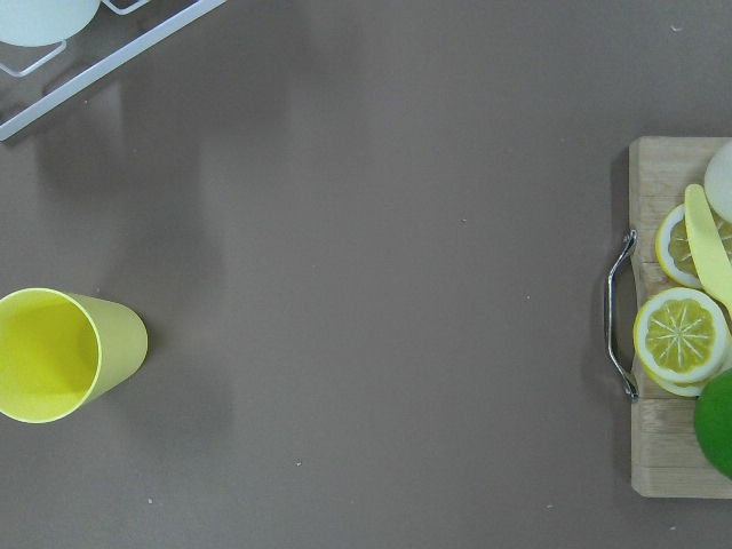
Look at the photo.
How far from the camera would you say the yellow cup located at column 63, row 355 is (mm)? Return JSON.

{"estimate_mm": 360}

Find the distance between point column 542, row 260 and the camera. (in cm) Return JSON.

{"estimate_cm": 36.8}

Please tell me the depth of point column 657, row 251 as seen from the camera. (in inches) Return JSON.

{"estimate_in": 13.7}

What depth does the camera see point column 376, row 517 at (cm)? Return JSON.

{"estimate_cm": 36.5}

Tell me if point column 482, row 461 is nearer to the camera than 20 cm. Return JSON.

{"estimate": false}

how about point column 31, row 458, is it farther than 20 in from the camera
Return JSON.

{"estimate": false}

